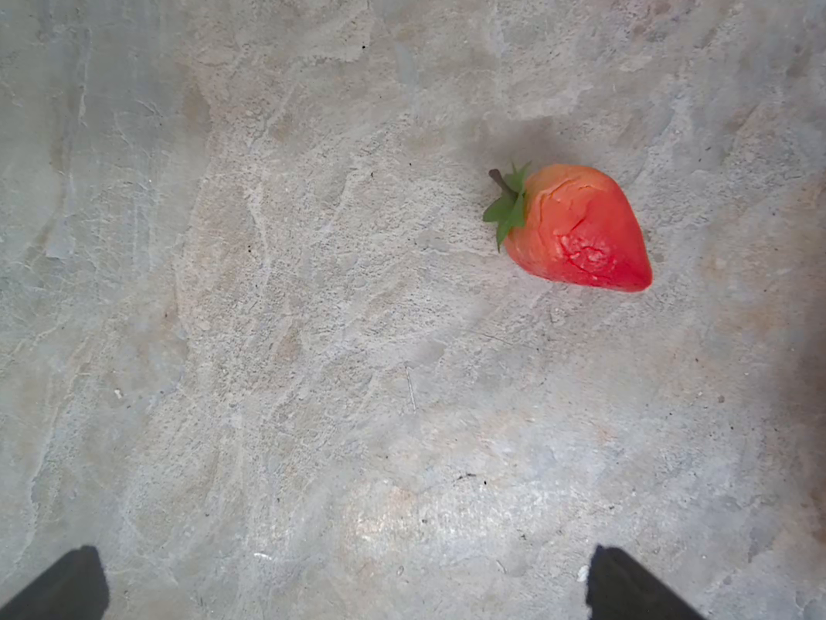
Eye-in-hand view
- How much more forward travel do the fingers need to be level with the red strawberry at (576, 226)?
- 0.147 meters
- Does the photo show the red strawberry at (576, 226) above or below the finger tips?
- above
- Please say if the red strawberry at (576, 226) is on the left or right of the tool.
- right
